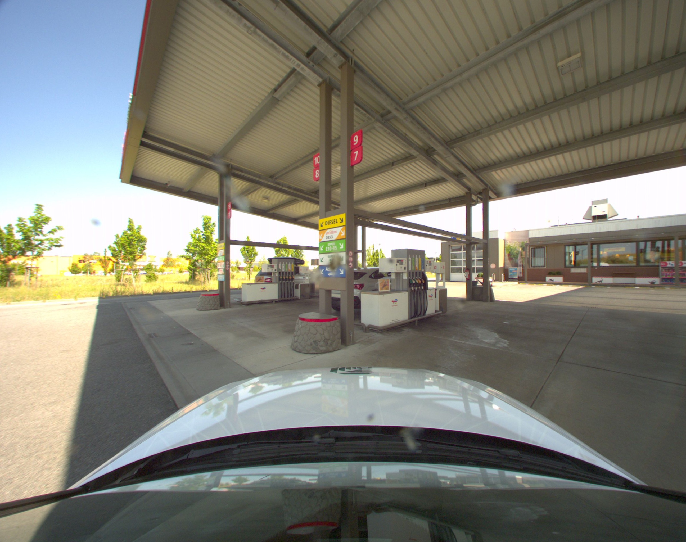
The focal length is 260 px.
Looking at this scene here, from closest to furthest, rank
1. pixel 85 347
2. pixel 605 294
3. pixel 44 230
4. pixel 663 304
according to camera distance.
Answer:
pixel 85 347 < pixel 663 304 < pixel 605 294 < pixel 44 230

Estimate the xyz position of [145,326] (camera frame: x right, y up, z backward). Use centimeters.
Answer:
(-563, -158, -715)

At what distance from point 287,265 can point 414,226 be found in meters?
7.20

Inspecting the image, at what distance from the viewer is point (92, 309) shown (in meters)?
10.6

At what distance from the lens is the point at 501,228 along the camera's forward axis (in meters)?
21.9

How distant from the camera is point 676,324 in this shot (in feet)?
20.4

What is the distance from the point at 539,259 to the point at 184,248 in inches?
1376

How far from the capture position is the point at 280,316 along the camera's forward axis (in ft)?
27.1

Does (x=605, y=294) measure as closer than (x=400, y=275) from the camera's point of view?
No

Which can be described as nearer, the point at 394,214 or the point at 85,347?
the point at 85,347

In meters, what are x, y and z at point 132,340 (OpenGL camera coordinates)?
(-4.72, -1.55, -5.63)

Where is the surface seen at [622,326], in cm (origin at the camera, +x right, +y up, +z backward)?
(649, -134, -608)

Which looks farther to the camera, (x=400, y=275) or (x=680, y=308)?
(x=680, y=308)

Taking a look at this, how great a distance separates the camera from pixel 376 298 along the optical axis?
19.9 feet

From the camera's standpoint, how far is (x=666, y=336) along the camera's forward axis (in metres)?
5.21

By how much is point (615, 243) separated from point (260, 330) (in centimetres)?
2848

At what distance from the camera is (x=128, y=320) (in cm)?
782

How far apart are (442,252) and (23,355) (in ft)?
84.9

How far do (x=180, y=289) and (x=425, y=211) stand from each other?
19.2m

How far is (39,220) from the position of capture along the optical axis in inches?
710

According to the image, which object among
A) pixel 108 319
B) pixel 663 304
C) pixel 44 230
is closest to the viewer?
pixel 108 319

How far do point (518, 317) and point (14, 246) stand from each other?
1273 inches

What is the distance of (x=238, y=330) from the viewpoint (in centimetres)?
653
